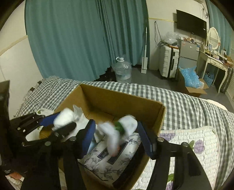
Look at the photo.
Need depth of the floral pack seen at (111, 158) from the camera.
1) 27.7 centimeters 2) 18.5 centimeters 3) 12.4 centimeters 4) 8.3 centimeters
3
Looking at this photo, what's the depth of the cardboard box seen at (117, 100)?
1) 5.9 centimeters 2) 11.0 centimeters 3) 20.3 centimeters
3
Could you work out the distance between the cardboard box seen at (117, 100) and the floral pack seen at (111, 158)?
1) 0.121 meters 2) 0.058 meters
1
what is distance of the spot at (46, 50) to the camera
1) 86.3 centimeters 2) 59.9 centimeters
2
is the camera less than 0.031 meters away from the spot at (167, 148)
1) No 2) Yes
1
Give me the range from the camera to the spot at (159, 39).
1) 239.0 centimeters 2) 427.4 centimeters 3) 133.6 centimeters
3
